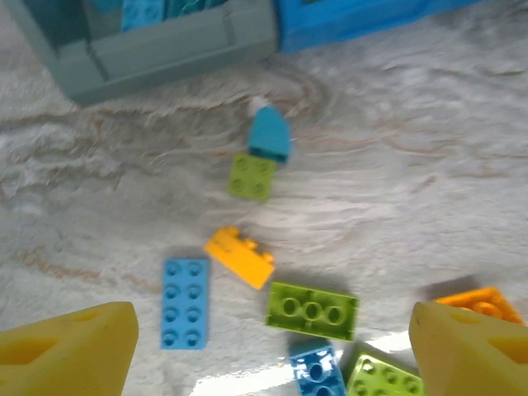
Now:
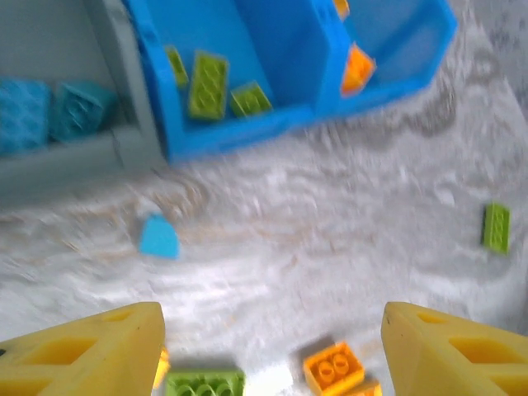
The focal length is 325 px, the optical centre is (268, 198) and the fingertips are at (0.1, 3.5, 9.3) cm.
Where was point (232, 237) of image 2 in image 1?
[353, 145]
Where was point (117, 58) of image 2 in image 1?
out of view
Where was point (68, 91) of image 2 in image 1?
out of view
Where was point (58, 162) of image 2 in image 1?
[169, 35]
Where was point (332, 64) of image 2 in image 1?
out of view
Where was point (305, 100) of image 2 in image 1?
out of view
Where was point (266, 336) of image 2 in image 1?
[387, 264]
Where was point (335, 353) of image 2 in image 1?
[479, 299]
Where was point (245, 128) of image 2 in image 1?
[374, 6]
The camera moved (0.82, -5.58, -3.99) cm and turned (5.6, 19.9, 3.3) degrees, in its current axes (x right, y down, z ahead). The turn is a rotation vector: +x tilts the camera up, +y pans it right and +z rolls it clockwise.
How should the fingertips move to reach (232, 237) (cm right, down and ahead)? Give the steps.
Match in image 1: (353, 145)
Lens distortion: small
With the camera's turn undone = (353, 145) rotated by (-5.6, -19.9, -3.3) degrees = (236, 177)
Parallax in y = 177 - 237 = -60 px
Pixels from centre = 177 - 198 = -21 px
Depth = (focal length * move down - pixels from centre * move ahead) / parallax = (325 * (-5.58) - (-21) * (-3.99)) / (-60) = (-1813.5 - 83.79) / (-60) = -1897.29 / (-60) = 31.6 cm
Right of the camera = (x - centre x) * depth / focal length = (232 - 268) * 31.6 / 325 = -3.5 cm
Down from the camera = (y - centre y) * depth / focal length = (237 - 198) * 31.6 / 325 = 3.8 cm
Offset = (right, down, depth) - fingertips = (-3.5, 3.8, 31.6) - (0.1, 3.5, 9.3) = (-3.6, 0.3, 22.3) cm
Between the fingers? no
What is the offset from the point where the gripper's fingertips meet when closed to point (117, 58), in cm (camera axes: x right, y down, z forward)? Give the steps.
Match in image 1: out of view, so can't triangulate
Estimated depth: about 22.7 cm
Right of the camera = (x - centre x) * depth / focal length = (117 - 268) * 22.7 / 325 = -10.5 cm
Down from the camera = (y - centre y) * depth / focal length = (58 - 198) * 22.7 / 325 = -9.8 cm
Offset = (right, down, depth) - fingertips = (-10.5, -9.8, 22.7) - (0.1, 3.5, 9.3) = (-10.6, -13.3, 13.4) cm
Between the fingers? no
